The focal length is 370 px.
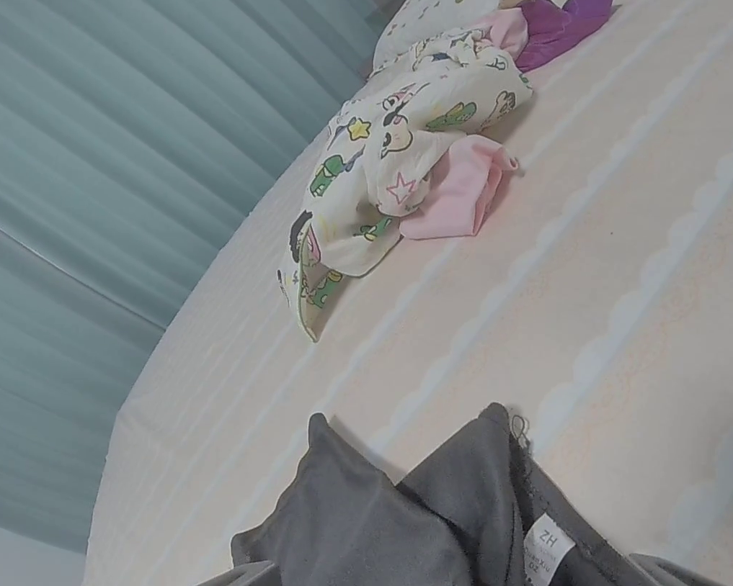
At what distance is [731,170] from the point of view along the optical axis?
0.147m

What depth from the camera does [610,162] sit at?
220mm

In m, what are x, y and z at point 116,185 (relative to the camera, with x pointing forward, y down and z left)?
(1.384, -0.455, 0.985)

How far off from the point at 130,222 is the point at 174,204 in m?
0.195

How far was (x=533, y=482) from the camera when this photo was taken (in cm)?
13.0

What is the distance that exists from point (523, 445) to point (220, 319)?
63.6 centimetres

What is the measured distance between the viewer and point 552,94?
13.15 inches

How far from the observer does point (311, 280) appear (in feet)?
1.164

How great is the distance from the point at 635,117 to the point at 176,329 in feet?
3.741

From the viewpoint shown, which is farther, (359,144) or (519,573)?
(359,144)

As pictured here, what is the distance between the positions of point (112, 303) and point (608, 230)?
1.830m

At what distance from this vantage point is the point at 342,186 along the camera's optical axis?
31.4cm

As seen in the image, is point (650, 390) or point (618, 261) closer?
point (650, 390)

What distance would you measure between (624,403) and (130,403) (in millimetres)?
1356

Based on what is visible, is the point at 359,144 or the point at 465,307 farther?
the point at 359,144

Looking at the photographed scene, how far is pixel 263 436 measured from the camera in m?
0.328

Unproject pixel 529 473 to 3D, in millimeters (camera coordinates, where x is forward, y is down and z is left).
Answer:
(134, 75, -68)

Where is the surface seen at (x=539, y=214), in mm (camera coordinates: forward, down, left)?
(237, -57, -114)

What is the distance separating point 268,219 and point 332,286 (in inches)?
22.56

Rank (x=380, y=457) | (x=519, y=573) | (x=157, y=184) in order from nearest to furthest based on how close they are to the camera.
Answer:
(x=519, y=573), (x=380, y=457), (x=157, y=184)

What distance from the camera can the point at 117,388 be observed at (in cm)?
165.8

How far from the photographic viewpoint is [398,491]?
0.547 ft

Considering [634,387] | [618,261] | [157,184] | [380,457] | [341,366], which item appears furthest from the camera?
[157,184]
